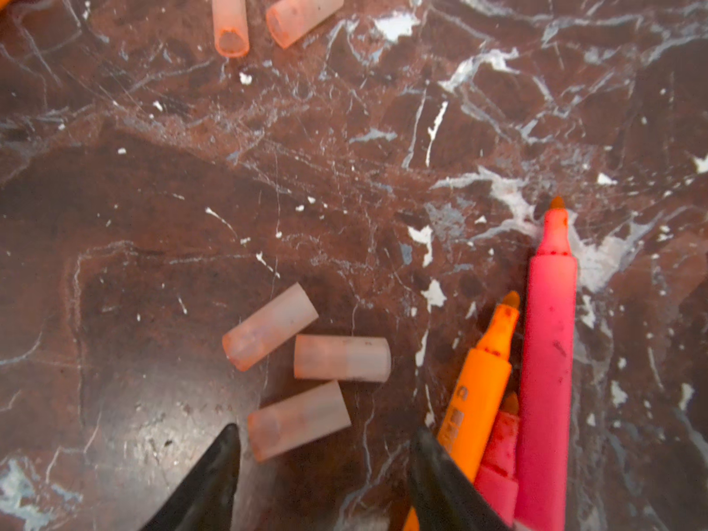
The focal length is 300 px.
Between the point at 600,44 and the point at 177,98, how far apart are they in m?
0.207

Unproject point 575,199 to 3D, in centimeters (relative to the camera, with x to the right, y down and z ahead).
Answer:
(9.9, -2.8, 14.7)

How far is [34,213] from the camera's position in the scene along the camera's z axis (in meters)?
0.116

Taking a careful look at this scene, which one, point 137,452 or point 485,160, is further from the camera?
point 485,160

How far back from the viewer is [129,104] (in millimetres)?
129

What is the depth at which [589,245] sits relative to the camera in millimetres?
144

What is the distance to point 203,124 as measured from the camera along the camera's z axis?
13.1cm

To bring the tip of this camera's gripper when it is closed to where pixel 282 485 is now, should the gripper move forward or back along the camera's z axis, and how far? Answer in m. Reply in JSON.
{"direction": "forward", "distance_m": 0.019}

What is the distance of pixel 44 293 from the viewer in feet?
0.365

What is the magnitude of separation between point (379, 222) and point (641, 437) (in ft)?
0.434

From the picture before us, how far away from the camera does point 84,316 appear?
11.2 centimetres

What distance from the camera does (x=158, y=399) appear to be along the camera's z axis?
11.1cm

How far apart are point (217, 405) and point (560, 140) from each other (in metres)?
0.188

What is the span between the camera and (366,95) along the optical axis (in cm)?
14.4

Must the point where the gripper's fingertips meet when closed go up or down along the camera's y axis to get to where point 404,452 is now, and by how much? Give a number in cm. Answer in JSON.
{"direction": "down", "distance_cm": 1.8}

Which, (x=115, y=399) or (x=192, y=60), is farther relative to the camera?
(x=192, y=60)

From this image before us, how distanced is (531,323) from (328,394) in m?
0.084

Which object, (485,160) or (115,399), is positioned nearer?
(115,399)

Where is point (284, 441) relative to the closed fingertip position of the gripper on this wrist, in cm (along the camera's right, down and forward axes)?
(-1.6, 1.3, 2.1)

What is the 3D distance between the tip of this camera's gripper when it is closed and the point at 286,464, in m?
0.033

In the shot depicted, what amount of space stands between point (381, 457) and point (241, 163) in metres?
0.130

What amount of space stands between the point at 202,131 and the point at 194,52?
39 millimetres

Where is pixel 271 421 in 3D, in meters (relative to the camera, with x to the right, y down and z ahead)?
(-0.033, 0.058, 0.115)

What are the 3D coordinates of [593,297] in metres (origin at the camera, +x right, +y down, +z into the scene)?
(0.101, 0.013, 0.141)

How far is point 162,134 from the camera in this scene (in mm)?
128
